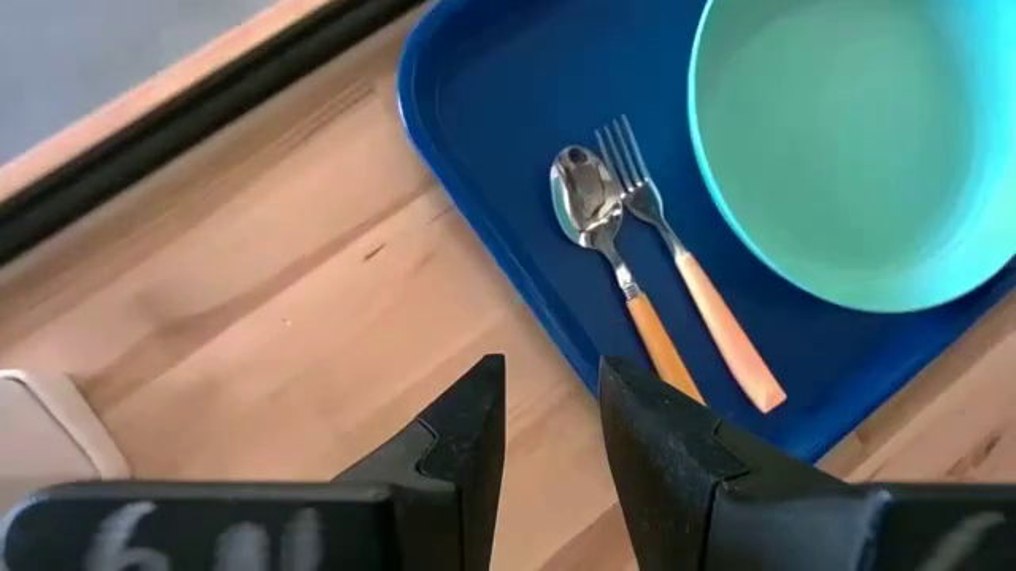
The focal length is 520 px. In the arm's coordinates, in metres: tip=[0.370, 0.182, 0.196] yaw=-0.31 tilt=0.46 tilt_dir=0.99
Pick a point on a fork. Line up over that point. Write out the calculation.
Fork: pixel (615, 137)
Where the gripper would land: (486, 352)
Offset right in the image ≈ 0.080 m
Offset up in the image ≈ 0.134 m
Image right, in the arm's axes = (cos(yaw), sin(yaw)) = (cos(-0.31), sin(-0.31)) = (0.952, -0.305)
Image up, in the arm's axes = (-sin(yaw), cos(yaw)) = (0.305, 0.952)
Move = offset right × image right + offset up × image up = 0.080 × (0.952, -0.305) + 0.134 × (0.305, 0.952) = (0.117, 0.103) m
Target = tip + move = (0.370, 0.182) + (0.117, 0.103) = (0.487, 0.285) m
Distance to move = √(0.117² + 0.103²) = 0.156 m
Lined up before the move (within 0.02 m)? 0.156 ≥ 0.02, so no
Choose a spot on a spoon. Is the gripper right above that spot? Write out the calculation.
Spoon: pixel (588, 192)
Where the gripper would land: (486, 352)
Offset right in the image ≈ 0.059 m
Offset up in the image ≈ 0.094 m
Image right, in the arm's axes = (cos(yaw), sin(yaw)) = (cos(-0.31), sin(-0.31)) = (0.952, -0.305)
Image up, in the arm's axes = (-sin(yaw), cos(yaw)) = (0.305, 0.952)
Move = offset right × image right + offset up × image up = 0.059 × (0.952, -0.305) + 0.094 × (0.305, 0.952) = (0.085, 0.071) m
Target = tip + move = (0.370, 0.182) + (0.085, 0.071) = (0.455, 0.253) m
Distance to move = √(0.085² + 0.071²) = 0.111 m
Lined up (within 0.02 m)? 0.111 ≥ 0.02, so no
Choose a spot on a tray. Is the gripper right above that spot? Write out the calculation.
Tray: pixel (524, 70)
Where the gripper would land: (486, 352)
Offset right in the image ≈ 0.023 m
Offset up in the image ≈ 0.172 m
Image right, in the arm's axes = (cos(yaw), sin(yaw)) = (cos(-0.31), sin(-0.31)) = (0.952, -0.305)
Image up, in the arm's axes = (-sin(yaw), cos(yaw)) = (0.305, 0.952)
Move = offset right × image right + offset up × image up = 0.023 × (0.952, -0.305) + 0.172 × (0.305, 0.952) = (0.074, 0.157) m
Target = tip + move = (0.370, 0.182) + (0.074, 0.157) = (0.444, 0.339) m
Distance to move = √(0.074² + 0.157²) = 0.174 m
Lined up (within 0.02 m)? 0.174 ≥ 0.02, so no
